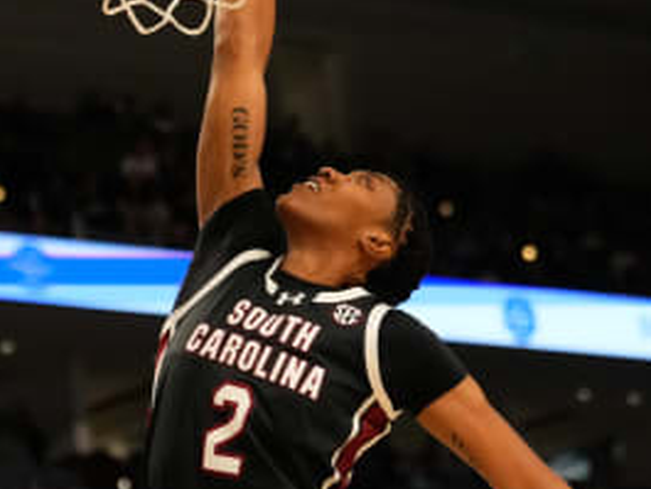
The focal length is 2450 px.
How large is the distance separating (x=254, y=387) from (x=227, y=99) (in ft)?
2.24

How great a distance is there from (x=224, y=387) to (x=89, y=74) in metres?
23.5

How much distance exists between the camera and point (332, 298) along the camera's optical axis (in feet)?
15.0

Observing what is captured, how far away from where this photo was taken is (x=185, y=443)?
4.39 meters

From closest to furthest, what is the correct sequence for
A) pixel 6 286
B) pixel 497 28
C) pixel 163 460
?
pixel 163 460 → pixel 6 286 → pixel 497 28

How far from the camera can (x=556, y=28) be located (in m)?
29.1

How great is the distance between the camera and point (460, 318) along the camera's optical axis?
24262 millimetres

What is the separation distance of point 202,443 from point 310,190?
0.60 m

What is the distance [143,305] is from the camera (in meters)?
22.8

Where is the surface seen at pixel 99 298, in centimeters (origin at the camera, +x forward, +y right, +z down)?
(2246, -208, 50)

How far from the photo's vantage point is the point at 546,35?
29150mm

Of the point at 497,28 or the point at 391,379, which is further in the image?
the point at 497,28

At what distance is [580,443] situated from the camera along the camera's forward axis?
31.9m

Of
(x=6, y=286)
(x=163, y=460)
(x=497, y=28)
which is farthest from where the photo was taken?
(x=497, y=28)

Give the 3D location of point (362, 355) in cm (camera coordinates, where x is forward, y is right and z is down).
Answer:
(447, 7, 20)

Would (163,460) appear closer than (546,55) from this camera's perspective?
Yes

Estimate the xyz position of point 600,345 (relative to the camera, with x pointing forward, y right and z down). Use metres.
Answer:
(25.30, 2.81, 1.03)

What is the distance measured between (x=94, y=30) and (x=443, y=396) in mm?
23387

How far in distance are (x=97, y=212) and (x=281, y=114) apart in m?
5.91

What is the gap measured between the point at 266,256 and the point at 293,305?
0.69ft

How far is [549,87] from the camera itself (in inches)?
1191

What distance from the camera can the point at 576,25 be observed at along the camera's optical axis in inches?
1146
